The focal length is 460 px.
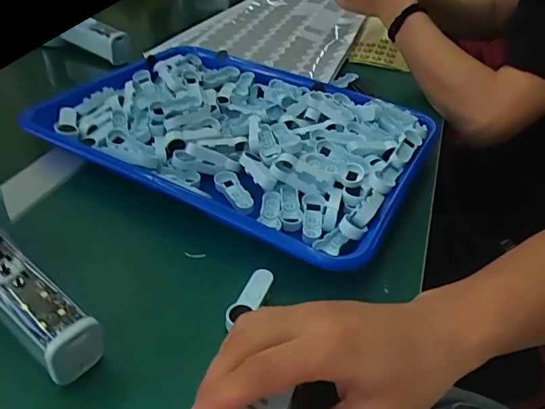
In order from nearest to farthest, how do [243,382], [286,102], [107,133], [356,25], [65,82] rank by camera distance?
[243,382]
[107,133]
[286,102]
[65,82]
[356,25]

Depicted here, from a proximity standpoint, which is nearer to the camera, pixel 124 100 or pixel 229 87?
pixel 124 100

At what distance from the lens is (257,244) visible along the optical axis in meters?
0.322

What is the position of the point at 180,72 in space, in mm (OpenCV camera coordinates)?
(-100, -142, 497)

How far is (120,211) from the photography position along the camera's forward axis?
0.369m

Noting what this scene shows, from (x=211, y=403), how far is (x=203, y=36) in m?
0.527

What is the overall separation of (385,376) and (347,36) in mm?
595

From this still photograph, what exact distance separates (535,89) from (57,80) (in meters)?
0.583

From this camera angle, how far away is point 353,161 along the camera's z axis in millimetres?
392

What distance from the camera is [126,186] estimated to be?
0.371m

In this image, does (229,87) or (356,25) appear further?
(356,25)

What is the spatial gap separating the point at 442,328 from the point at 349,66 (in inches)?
18.15

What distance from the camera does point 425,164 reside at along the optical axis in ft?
1.403

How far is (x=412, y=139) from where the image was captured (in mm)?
419

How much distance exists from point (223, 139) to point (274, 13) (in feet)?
1.277

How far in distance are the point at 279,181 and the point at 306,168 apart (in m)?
0.025

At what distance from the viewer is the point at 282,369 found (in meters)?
0.204

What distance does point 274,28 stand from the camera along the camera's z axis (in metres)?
0.663

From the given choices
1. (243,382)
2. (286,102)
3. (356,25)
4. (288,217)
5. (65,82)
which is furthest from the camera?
(356,25)

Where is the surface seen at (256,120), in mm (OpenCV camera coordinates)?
(-15, -79, 432)

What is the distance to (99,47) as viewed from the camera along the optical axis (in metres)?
0.533

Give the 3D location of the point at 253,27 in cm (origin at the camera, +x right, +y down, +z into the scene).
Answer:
(-2.8, -25.4, 66.0)
